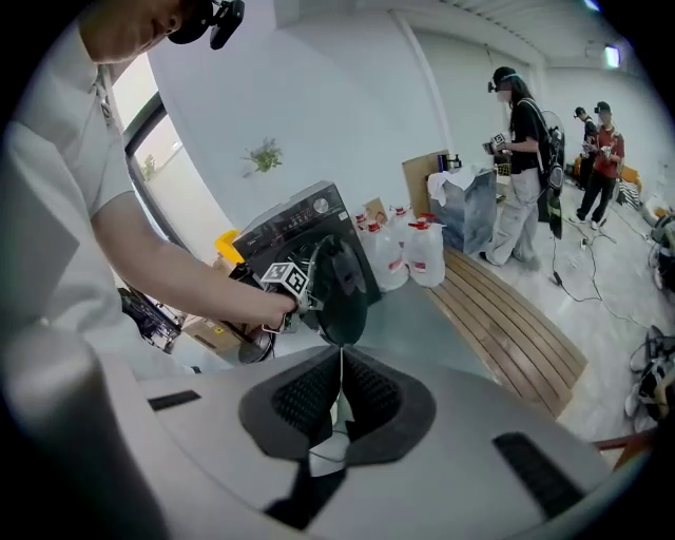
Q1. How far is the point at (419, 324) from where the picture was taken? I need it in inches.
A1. Close to 35.8 in.

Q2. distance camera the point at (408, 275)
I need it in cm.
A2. I'd say 118.9 cm.

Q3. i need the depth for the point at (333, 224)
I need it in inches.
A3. 29.9 in from the camera.

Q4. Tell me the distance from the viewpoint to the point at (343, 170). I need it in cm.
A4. I'd say 126.9 cm.

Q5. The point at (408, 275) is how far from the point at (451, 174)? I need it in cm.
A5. My estimate is 98.7 cm.

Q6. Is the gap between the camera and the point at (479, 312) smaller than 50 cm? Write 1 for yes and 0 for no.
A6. 0

